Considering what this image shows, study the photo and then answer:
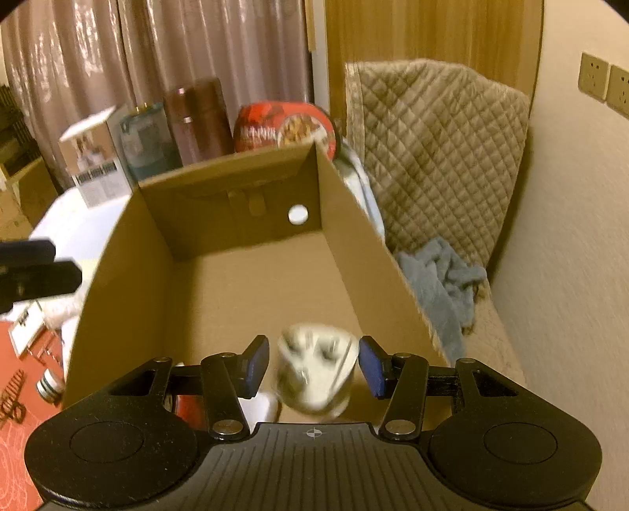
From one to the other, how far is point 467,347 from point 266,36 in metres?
1.41

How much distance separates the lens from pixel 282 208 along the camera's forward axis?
35.3cm

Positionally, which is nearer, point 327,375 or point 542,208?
point 327,375

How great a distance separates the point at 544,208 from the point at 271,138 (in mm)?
635

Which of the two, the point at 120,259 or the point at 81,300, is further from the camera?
the point at 81,300

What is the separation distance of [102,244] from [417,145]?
0.62 meters

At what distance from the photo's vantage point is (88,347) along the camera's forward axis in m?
0.16

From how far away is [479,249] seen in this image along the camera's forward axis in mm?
678

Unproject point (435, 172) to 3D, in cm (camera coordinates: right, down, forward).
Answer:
(25.7, -21.0, 56.0)

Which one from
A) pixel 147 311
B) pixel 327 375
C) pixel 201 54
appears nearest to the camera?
pixel 327 375

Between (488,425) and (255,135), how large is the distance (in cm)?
53.7

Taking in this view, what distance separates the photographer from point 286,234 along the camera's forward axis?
38.4cm

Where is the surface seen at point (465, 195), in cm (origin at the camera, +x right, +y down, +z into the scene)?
(34.4, -17.3, 58.7)

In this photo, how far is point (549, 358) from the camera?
1.735ft

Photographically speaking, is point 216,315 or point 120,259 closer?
point 120,259

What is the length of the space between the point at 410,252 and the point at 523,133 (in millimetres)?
404

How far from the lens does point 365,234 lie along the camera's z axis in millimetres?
212

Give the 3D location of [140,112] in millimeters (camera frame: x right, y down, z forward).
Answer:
(-333, -308, 433)

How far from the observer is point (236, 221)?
0.35 meters

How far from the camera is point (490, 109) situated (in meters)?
0.45

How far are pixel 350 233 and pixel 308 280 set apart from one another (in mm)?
103

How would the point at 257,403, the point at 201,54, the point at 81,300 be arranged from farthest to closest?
the point at 201,54, the point at 81,300, the point at 257,403

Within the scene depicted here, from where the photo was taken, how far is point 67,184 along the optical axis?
1.29 metres
